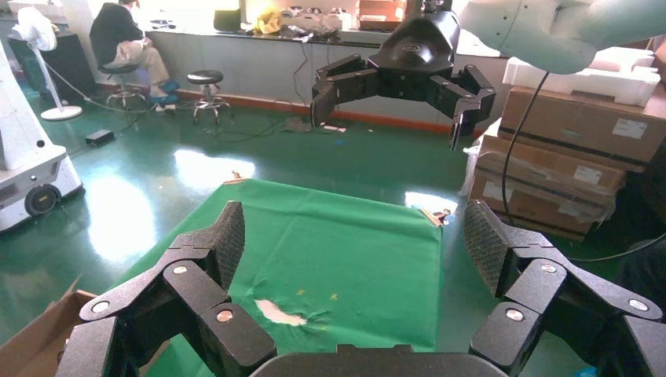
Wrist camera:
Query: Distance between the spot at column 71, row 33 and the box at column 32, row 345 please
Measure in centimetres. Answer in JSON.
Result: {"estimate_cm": 368.8}
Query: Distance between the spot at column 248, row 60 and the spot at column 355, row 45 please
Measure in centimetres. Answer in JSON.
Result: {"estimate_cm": 96.5}
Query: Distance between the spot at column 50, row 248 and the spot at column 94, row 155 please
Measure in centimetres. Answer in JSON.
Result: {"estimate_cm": 95.5}
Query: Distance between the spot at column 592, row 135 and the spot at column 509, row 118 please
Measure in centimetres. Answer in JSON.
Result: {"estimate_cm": 33.3}
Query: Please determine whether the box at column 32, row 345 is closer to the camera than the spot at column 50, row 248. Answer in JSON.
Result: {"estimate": true}
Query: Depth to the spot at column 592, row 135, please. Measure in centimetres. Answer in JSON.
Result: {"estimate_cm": 143.6}
